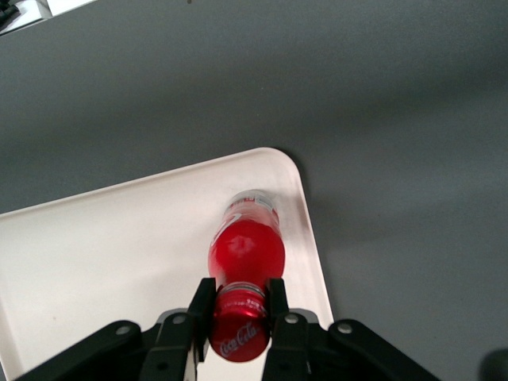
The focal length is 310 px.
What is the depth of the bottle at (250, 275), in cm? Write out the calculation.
Physical size ≈ 4.0 cm
Opposite edges: (210, 275), (281, 275)
Size in pixels = 281 - 210 = 71 px
Depth = focal length × physical size / size in pixels = 310 × 4.0 / 71 = 17.5 cm
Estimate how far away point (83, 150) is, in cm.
30.9
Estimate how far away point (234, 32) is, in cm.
28.5
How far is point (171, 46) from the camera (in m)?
0.291
